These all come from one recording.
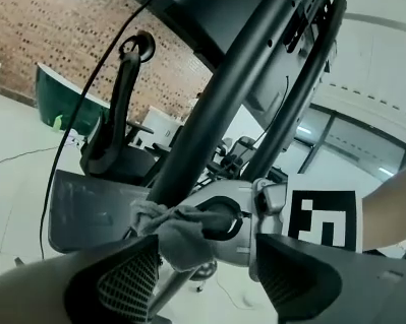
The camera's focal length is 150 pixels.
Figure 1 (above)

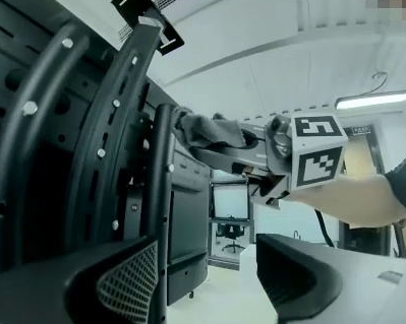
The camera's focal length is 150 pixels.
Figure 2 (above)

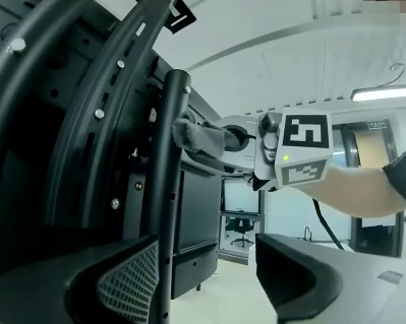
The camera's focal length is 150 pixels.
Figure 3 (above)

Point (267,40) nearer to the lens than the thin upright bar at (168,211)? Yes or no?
no
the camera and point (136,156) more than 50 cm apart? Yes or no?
no
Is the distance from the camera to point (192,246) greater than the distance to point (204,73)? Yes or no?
no
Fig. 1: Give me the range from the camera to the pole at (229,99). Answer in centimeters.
Approximately 16.8 cm.
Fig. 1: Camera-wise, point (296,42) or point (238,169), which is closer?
Point (296,42), I think.
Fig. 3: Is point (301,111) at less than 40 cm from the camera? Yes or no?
yes
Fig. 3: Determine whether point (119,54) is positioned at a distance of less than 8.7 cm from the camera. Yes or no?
no
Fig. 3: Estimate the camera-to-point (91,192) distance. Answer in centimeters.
I'd say 15.7 cm.
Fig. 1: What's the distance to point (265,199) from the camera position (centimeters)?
The camera is 13.3 cm from point (265,199).
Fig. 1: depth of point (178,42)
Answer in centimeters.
Around 244.0 cm.
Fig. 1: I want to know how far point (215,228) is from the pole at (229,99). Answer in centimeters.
It's about 14.3 cm.
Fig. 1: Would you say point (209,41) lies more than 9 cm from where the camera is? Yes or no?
yes
